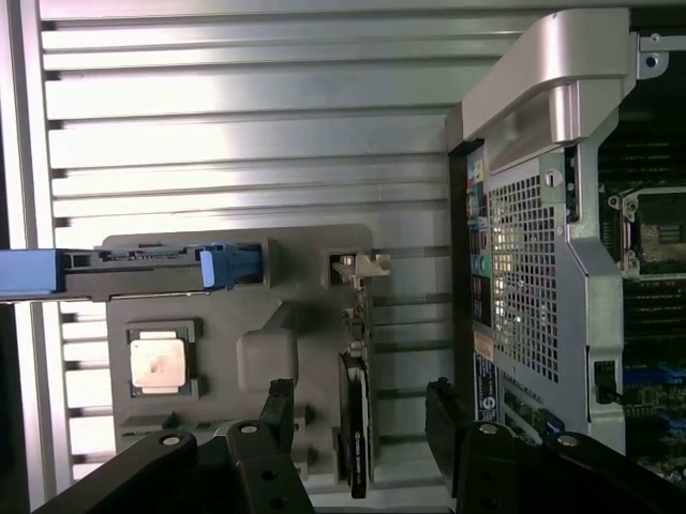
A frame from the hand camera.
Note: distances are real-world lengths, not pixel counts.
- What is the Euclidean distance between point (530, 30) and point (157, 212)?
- 0.293 m
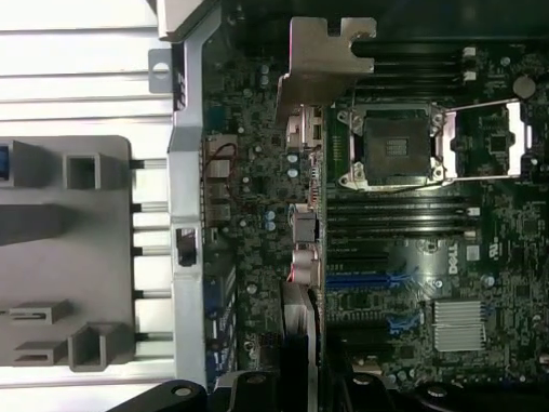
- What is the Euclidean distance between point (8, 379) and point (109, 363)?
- 0.115 m
